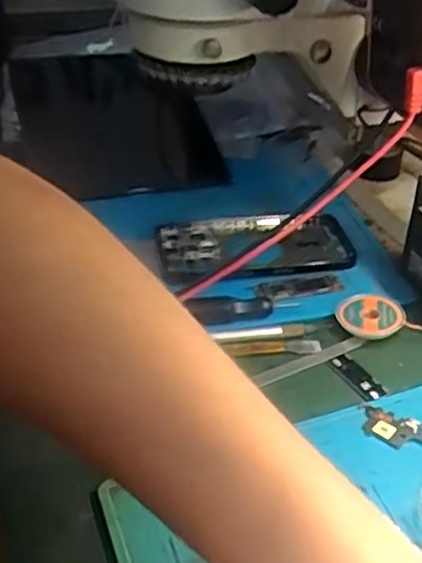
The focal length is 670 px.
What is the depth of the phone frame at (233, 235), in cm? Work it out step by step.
Edge pixels: (159, 256), (347, 236)
True span ≈ 14.6 cm
Span in the image = √((347 − 159)² + (256 − 236)²) = 189 px
Depth = focal length × true span / span in the image = 670 × 14.6 / 189 = 51.8 cm
